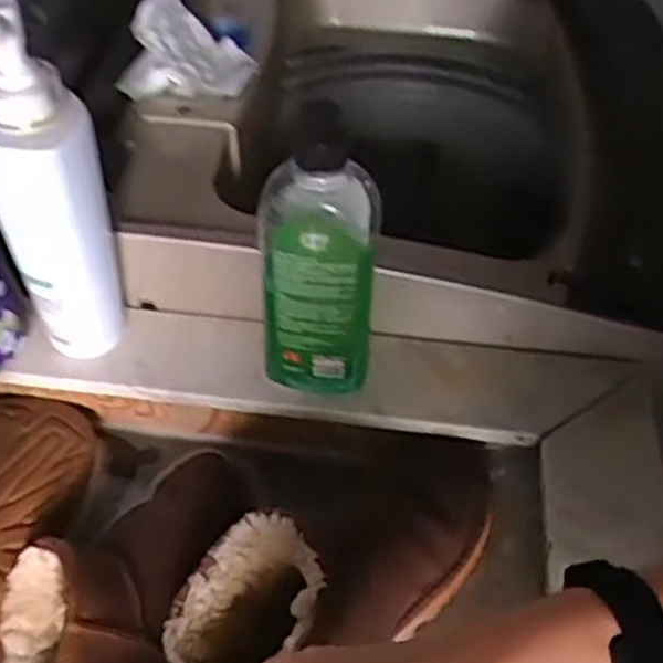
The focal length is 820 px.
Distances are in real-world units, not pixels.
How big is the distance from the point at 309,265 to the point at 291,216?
35mm

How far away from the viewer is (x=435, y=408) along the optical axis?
0.576 m

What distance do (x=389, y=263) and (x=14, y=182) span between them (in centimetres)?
25.9

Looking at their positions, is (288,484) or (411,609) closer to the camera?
(411,609)

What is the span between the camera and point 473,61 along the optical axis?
0.994 meters

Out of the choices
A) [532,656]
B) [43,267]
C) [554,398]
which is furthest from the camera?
[554,398]

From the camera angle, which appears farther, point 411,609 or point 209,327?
point 209,327

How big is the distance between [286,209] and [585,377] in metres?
0.275

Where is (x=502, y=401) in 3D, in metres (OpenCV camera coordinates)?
(0.122, 0.050, 0.588)

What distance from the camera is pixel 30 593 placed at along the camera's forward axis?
20.13 inches

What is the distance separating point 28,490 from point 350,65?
690 mm

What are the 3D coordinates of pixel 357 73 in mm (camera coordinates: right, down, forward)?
(32, -323, 1052)

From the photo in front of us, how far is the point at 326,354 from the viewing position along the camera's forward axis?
0.549 meters

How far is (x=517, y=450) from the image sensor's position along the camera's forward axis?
1.864 feet

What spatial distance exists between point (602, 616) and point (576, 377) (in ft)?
0.979

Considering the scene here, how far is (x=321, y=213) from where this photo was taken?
0.470m

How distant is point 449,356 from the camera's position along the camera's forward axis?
0.620 metres

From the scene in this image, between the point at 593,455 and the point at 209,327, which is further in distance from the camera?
the point at 209,327

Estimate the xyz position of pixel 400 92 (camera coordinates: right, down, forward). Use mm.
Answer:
(86, -299, 1054)

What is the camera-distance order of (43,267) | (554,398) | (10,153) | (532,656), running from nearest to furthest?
(532,656), (10,153), (43,267), (554,398)

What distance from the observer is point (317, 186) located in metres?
0.464

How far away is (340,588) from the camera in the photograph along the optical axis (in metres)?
0.512

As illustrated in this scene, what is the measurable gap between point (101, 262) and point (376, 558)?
0.268 metres
